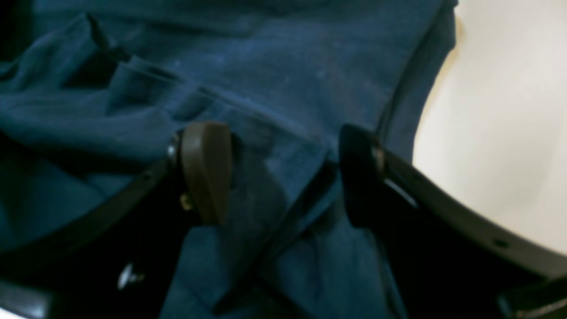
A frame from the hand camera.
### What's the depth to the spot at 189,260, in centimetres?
10.9 cm

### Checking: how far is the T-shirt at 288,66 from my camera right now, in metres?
0.135 m

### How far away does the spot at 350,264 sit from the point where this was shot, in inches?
4.5 in

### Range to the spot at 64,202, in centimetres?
11.9 cm

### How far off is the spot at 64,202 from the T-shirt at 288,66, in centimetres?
13.4 cm

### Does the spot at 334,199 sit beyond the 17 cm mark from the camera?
no

